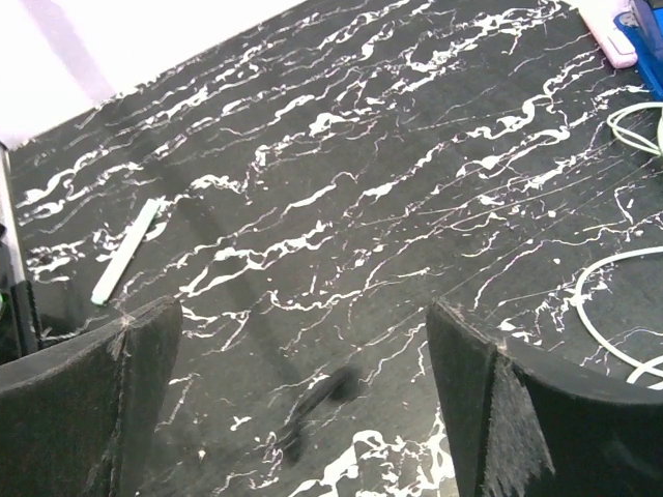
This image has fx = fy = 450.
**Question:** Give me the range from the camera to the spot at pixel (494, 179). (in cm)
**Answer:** Approximately 42.6 centimeters.

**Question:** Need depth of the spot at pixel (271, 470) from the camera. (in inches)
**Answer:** Approximately 12.4 inches.

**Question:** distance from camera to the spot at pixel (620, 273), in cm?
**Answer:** Approximately 35.2 centimeters.

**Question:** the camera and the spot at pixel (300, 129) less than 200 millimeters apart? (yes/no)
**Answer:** No.

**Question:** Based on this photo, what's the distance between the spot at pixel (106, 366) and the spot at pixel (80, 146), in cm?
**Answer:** Approximately 57.1 centimeters.

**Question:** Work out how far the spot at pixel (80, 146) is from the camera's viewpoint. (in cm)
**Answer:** Approximately 57.1 centimeters.

